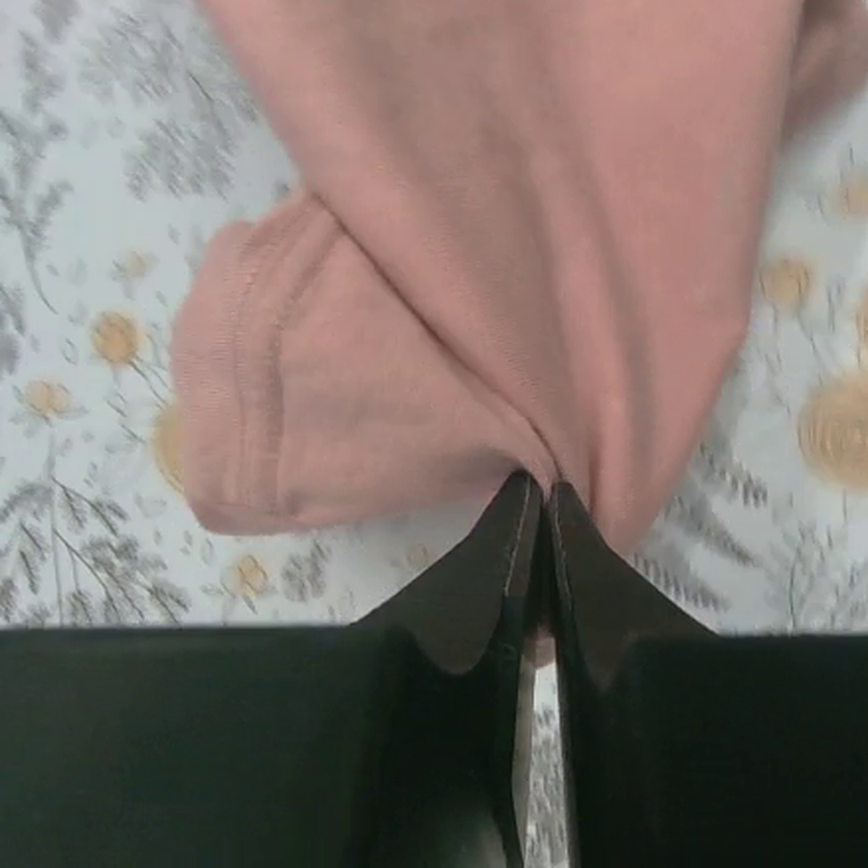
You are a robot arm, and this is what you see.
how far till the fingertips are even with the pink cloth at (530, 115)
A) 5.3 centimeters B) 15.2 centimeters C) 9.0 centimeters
C
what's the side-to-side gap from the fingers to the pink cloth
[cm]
0.3 centimeters to the left
